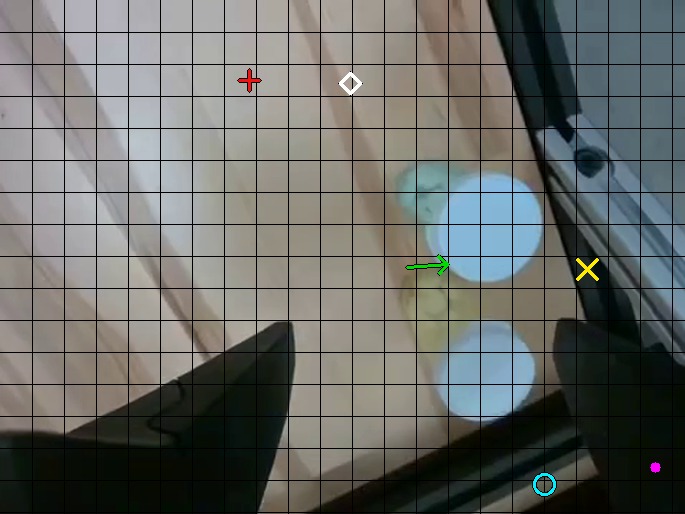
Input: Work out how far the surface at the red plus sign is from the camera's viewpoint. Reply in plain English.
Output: The distance between the lens and the surface at the red plus sign is 149 millimetres.
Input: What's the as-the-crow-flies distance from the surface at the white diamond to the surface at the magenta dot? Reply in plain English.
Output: From the surface at the white diamond to the surface at the magenta dot it is 131 millimetres.
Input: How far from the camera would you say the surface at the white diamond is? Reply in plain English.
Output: The depth of the surface at the white diamond is 152 millimetres.
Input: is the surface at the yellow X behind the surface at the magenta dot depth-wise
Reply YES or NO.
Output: YES
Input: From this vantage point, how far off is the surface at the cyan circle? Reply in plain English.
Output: From where the picture was taken, the surface at the cyan circle is about 192 millimetres away.
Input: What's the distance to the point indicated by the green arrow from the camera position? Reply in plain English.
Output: From where the picture was taken, the point indicated by the green arrow is about 106 millimetres away.
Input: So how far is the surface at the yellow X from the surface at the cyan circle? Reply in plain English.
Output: As the crow flies, the surface at the yellow X to the surface at the cyan circle is 97 millimetres.
